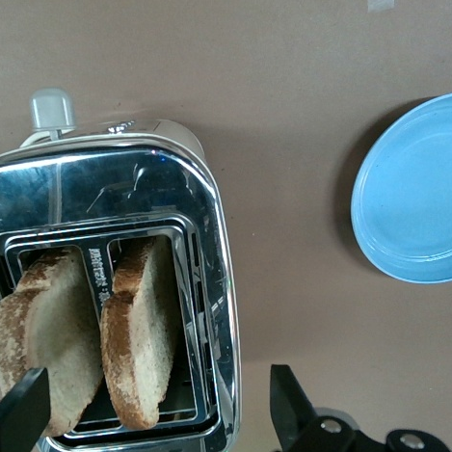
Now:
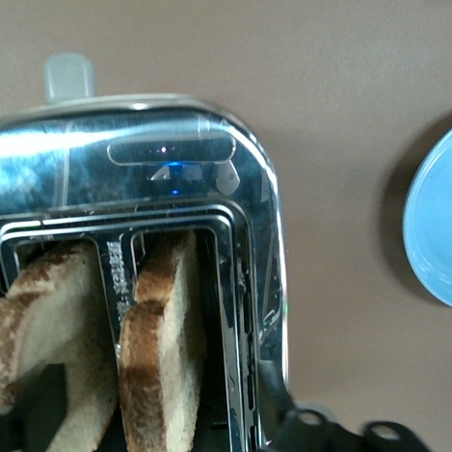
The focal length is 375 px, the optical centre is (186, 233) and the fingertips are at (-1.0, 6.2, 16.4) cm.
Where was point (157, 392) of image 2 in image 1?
[129, 358]
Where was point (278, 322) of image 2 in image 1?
[224, 303]
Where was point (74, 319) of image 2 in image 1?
[67, 306]
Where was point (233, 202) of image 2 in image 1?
[183, 215]
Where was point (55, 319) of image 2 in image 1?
[52, 307]
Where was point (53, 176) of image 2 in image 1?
[44, 201]
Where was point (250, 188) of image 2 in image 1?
[195, 204]
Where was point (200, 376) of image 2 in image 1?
[174, 344]
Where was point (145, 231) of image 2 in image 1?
[117, 239]
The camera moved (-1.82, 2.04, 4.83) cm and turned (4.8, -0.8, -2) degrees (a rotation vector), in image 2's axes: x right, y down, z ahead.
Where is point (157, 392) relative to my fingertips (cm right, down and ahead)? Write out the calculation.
Same point in image 1: (129, 358)
Lens distortion: small
Corrected for the turn = (129, 358) rotated by (-4.8, 0.8, 2) degrees = (128, 392)
Parallax in x = 128 − 157 = -29 px
Pixels from centre = 128 − 186 = -58 px
Depth = (focal length × move right − pixels from centre × move ahead) / parallax = (375 × (-1.82) − (-58) × 4.83) / (-29) = (-682.5 − (-280.14)) / (-29) = -402.36 / (-29) = 13.9 cm
Right of the camera = (x − centre x) × depth / focal length = (157 − 186) × 13.9 / 375 = -1.1 cm
Down from the camera = (y − centre y) × depth / focal length = (392 − 233) × 13.9 / 375 = 5.9 cm
Offset = (right, down, depth) − fingertips = (-1.1, 5.9, 13.9) − (-1.0, 6.2, 16.4) = (-0.1, -0.3, -2.5) cm
Would the fingertips close on that exact spot? yes
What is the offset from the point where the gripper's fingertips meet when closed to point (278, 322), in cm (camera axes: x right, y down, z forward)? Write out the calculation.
Same point in image 1: (224, 303)
Lens distortion: small
Corrected for the turn = (224, 303) rotated by (-4.8, 0.8, 2) degrees = (227, 338)
Parallax in x = 227 − 278 = -51 px
Pixels from centre = 227 − 186 = 41 px
Depth = (focal length × move right − pixels from centre × move ahead) / parallax = (375 × (-1.82) − 41 × 4.83) / (-51) = (-682.5 − 198.03) / (-51) = -880.53 / (-51) = 17.3 cm
Right of the camera = (x − centre x) × depth / focal length = (278 − 186) × 17.3 / 375 = 4.2 cm
Down from the camera = (y − centre y) × depth / focal length = (322 − 233) × 17.3 / 375 = 4.1 cm
Offset = (right, down, depth) − fingertips = (4.2, 4.1, 17.3) − (-1.0, 6.2, 16.4) = (5.2, -2.1, 0.9) cm
Would the fingertips close on that exact spot? no
